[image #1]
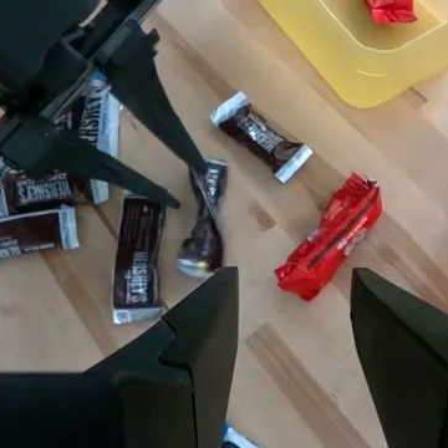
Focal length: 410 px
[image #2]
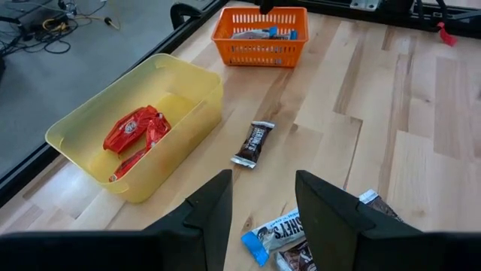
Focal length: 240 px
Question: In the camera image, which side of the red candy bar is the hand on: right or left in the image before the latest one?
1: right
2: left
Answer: 2: left

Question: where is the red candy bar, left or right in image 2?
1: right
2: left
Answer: 2: left

